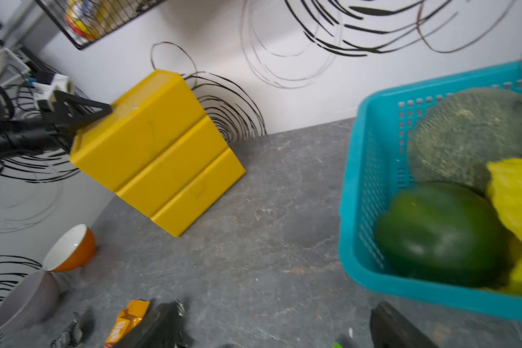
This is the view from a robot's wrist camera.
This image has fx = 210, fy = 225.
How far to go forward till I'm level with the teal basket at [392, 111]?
Around 26.3cm.
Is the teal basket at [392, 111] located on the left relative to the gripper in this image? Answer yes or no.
No.
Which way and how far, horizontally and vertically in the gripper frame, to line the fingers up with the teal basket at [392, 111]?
Right: 16.7cm; up: 4.6cm.
